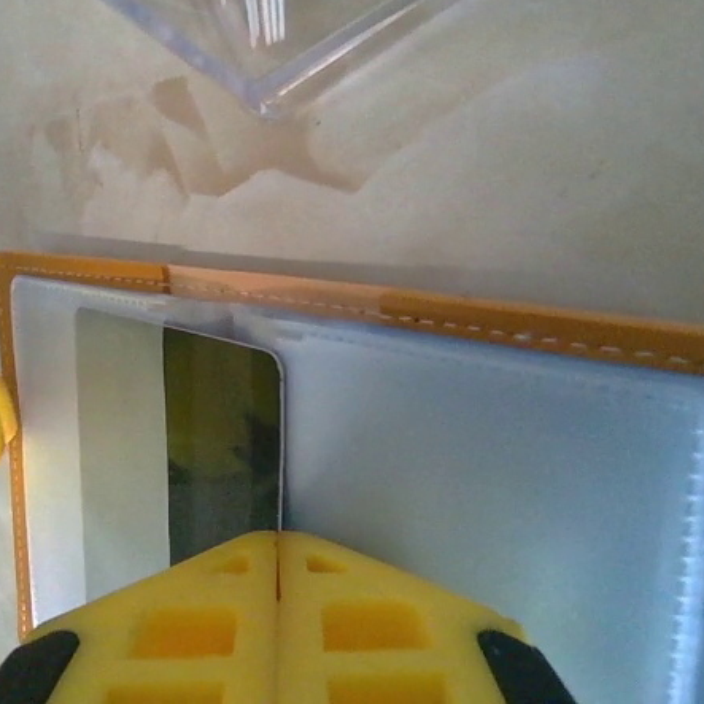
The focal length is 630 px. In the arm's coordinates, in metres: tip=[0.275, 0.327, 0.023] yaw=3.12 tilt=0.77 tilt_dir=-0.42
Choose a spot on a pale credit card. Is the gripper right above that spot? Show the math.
Pale credit card: at (178, 450)
Where the gripper would land: (320, 537)
Gap right in the image ≈ -0.025 m
Gap up in the image ≈ 0.011 m
Image right, in the arm's axes = (cos(yaw), sin(yaw)) = (cos(3.12), sin(3.12)) = (-1.000, 0.022)
Image up, in the arm's axes = (-sin(yaw), cos(yaw)) = (-0.022, -1.000)
Move = gap right * image right + gap up * image up = -0.025 * (-1.000, 0.022) + 0.011 * (-0.022, -1.000) = (0.025, -0.012) m
New position = tip + move = (0.275, 0.327) + (0.025, -0.012) = (0.300, 0.315) m
Length of the move = sqrt(0.025^2 + (-0.012)^2) = 0.028 m
Lined up (within 0.02 m)? 0.028 >= 0.02, so no
